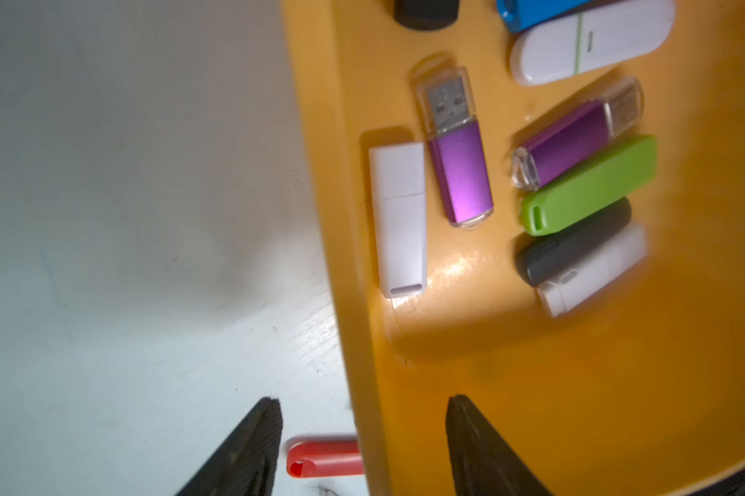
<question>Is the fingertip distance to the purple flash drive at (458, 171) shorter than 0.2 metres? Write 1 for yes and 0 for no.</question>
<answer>1</answer>
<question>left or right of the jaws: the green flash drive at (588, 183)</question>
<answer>Right.</answer>
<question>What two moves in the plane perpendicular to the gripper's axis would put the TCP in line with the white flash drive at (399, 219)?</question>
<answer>1.2 centimetres to the right, then 5.0 centimetres up.</answer>
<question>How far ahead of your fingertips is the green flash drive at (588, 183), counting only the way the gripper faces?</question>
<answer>4.7 centimetres.</answer>
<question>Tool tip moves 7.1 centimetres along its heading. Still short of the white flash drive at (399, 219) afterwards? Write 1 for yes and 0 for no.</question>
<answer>0</answer>
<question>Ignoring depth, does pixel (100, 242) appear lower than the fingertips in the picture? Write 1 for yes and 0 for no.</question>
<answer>0.</answer>
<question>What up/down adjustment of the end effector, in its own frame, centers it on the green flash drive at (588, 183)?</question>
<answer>6.0 centimetres up.</answer>
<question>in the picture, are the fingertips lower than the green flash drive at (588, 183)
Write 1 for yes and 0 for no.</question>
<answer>1.</answer>
